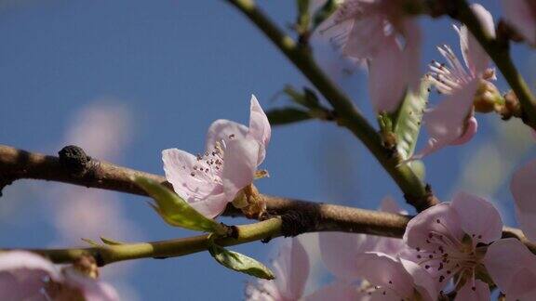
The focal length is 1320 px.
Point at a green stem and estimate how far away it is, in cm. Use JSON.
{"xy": [164, 246], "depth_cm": 29.3}
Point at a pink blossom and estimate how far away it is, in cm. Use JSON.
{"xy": [459, 89], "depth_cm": 30.1}
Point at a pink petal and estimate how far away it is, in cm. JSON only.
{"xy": [448, 119], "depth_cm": 28.4}
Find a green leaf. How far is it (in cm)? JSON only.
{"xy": [178, 208], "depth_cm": 29.9}
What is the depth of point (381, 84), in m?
0.282
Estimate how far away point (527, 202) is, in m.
0.319
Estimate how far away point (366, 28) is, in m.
0.297
